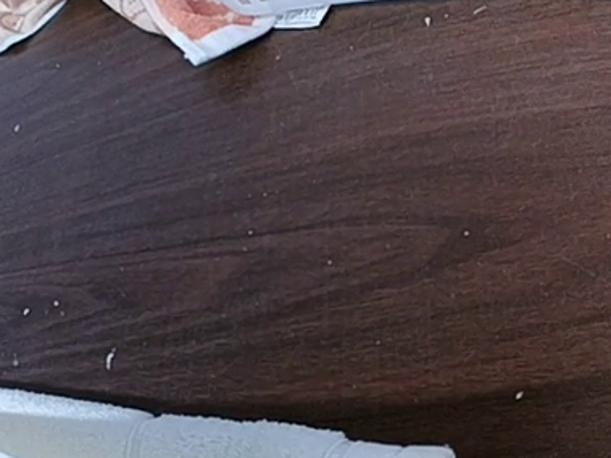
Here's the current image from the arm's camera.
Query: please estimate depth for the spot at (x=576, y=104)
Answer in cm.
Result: 17.9
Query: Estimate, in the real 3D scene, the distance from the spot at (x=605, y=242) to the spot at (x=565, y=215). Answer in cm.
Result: 1.6
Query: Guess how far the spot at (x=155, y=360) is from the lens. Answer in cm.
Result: 19.5
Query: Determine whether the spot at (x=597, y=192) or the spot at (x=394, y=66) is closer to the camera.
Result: spot at (x=597, y=192)
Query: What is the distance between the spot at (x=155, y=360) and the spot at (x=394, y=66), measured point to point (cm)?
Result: 15.1
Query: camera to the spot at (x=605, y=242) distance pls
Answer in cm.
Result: 15.4
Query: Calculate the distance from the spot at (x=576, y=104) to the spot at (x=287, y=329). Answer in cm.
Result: 13.1
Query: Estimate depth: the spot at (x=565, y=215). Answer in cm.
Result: 16.3
